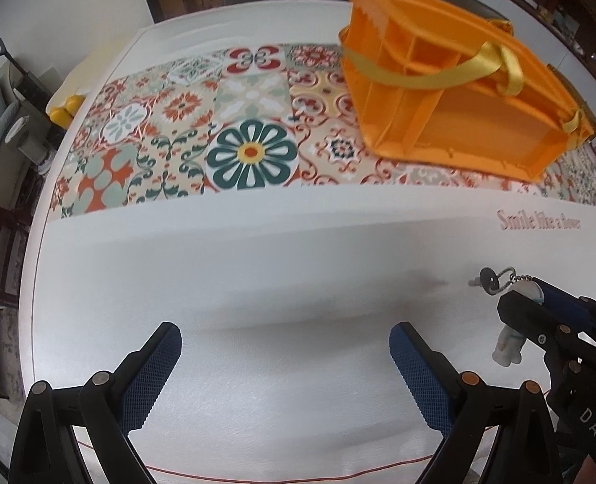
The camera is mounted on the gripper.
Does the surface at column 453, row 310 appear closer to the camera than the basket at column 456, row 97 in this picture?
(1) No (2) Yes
1
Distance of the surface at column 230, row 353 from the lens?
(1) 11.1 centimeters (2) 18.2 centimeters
2
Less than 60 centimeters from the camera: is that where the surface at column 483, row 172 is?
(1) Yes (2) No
1
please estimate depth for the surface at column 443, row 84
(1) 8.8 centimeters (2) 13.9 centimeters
2
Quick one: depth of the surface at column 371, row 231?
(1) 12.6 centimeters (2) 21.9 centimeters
2
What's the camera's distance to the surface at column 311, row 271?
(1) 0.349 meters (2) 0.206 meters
2
